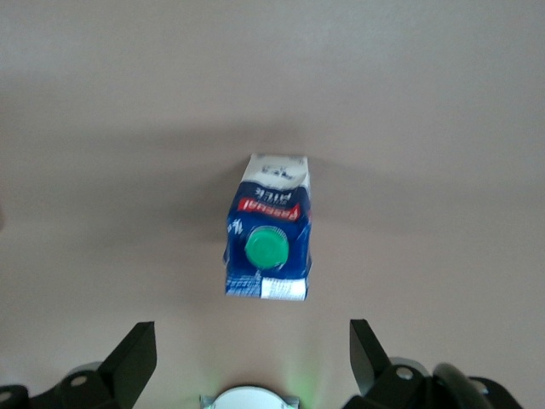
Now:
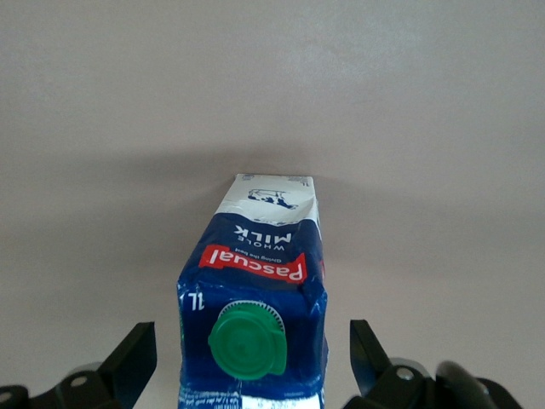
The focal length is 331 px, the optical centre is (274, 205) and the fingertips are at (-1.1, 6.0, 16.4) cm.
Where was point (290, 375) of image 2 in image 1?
[289, 267]
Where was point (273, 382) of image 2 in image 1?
[280, 270]
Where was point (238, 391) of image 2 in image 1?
[259, 277]
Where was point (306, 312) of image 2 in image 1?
[299, 233]
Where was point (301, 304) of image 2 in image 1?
[295, 229]
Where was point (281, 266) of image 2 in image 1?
[285, 211]
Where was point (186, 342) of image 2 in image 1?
[232, 250]
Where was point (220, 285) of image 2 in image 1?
[251, 219]
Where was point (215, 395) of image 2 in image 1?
[248, 279]
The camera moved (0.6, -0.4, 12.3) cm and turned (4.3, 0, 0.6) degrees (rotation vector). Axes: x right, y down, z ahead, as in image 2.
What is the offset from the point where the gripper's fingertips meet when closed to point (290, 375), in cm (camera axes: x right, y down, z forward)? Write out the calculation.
Same point in image 1: (289, 267)
Lens distortion: small
With the camera's turn undone = (289, 267) rotated by (-4.3, 0, -0.6) degrees = (290, 293)
Shift in y = 293 - 375 = -82 px
Pixels from centre = 293 - 205 = 88 px
Depth = (focal length * move down - pixels from centre * move ahead) / shift = (331 * (-0.4) - 88 * 12.3) / (-82) = (-132.4 - 1082.4) / (-82) = -1214.8 / (-82) = 14.8 cm
Right of the camera = (x - centre x) * depth / focal length = (290 - 274) * 14.8 / 331 = 0.7 cm
Down from the camera = (y - centre y) * depth / focal length = (375 - 205) * 14.8 / 331 = 7.6 cm
Offset = (right, down, depth) - fingertips = (0.7, 7.6, 14.8) - (-1.1, 6.0, 16.4) = (1.8, 1.6, -1.6) cm
If I closed now, would that point be between the fingertips? maybe
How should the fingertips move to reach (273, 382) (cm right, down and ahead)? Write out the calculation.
Same point in image 1: (280, 270)
Lens distortion: small
With the camera's turn undone = (280, 270) rotated by (-4.3, 0, -0.6) degrees = (281, 296)
Shift in y = 296 - 382 = -86 px
Pixels from centre = 296 - 205 = 91 px
Depth = (focal length * move down - pixels from centre * move ahead) / shift = (331 * (-0.4) - 91 * 12.3) / (-86) = (-132.4 - 1119.3) / (-86) = -1251.7 / (-86) = 14.6 cm
Right of the camera = (x - centre x) * depth / focal length = (273 - 274) * 14.6 / 331 = 0.0 cm
Down from the camera = (y - centre y) * depth / focal length = (382 - 205) * 14.6 / 331 = 7.8 cm
Offset = (right, down, depth) - fingertips = (0.0, 7.8, 14.6) - (-1.1, 6.0, 16.4) = (1.1, 1.8, -1.8) cm
If I closed now, would that point be between the fingertips? maybe
